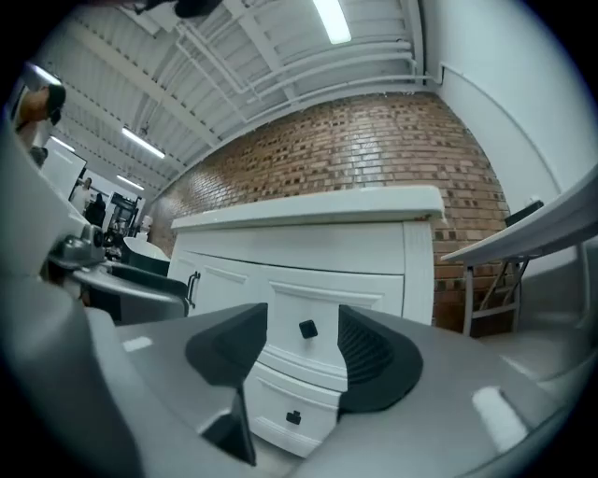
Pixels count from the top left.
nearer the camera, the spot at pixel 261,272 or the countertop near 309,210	the countertop near 309,210
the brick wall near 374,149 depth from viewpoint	0.758 m
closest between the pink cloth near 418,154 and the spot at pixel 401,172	no pink cloth in this image
